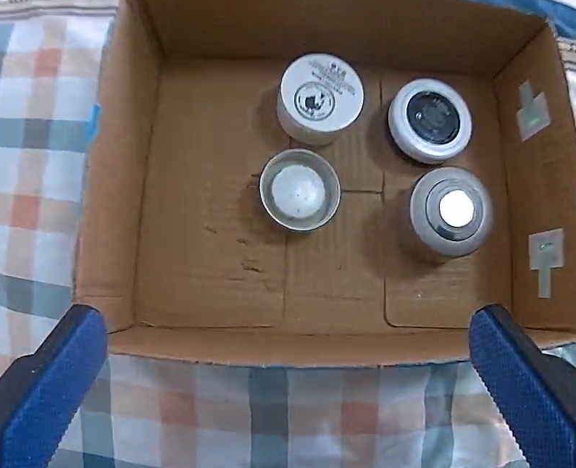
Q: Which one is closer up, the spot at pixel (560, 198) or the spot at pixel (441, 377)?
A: the spot at pixel (560, 198)
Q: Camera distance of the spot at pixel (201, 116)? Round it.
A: around 36 centimeters
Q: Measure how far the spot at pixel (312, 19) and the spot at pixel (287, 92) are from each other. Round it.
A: around 6 centimeters
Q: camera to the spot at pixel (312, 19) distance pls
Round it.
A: around 31 centimeters
